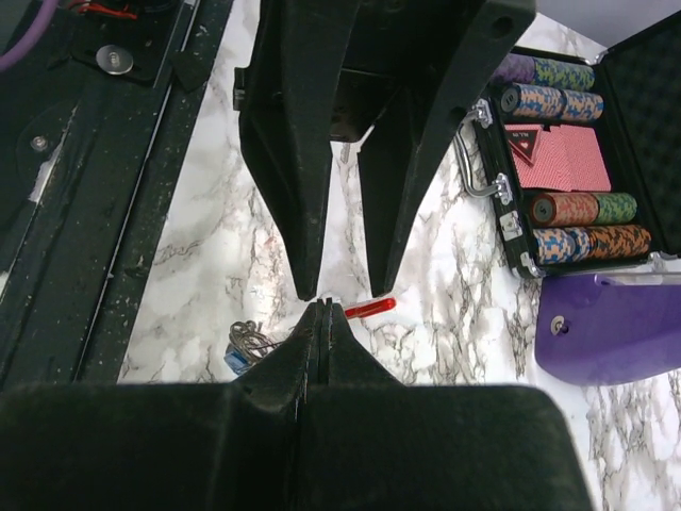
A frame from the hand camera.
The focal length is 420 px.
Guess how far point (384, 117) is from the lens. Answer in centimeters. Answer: 18.2 centimeters
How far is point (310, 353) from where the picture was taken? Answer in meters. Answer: 0.098 meters
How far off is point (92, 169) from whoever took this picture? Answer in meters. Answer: 0.347 meters
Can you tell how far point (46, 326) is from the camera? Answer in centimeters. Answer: 30.7 centimeters
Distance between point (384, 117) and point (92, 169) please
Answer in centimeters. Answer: 28.2 centimeters
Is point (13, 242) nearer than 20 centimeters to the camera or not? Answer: No
